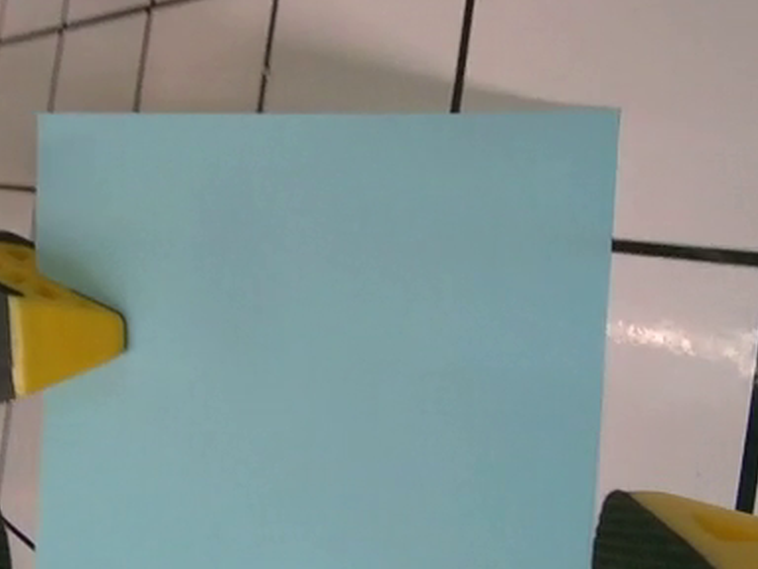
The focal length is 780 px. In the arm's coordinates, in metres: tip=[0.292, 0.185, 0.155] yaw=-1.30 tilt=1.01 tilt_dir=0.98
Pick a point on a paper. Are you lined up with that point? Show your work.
Paper: at (320, 488)
Where the gripper would land if lowered straight down: (722, 478)
Offset right in the picture ≈ -0.118 m
Offset up in the picture ≈ -0.005 m
Picture right, in the arm's axes = (cos(yaw), sin(yaw)) = (cos(-1.30), sin(-1.30)) = (0.267, -0.964)
Picture up, in the arm's axes = (-sin(yaw), cos(yaw)) = (0.964, 0.267)
Move = offset right * picture right + offset up * picture up = -0.118 * (0.267, -0.964) + (-0.005) * (0.964, 0.267) = (-0.036, 0.112) m
Goal = tip + move = (0.292, 0.185) + (-0.036, 0.112) = (0.256, 0.297) m
Distance to move = sqrt((-0.036)^2 + 0.112^2) = 0.118 m
Lined up (within 0.02 m)? 0.118 >= 0.02, so no
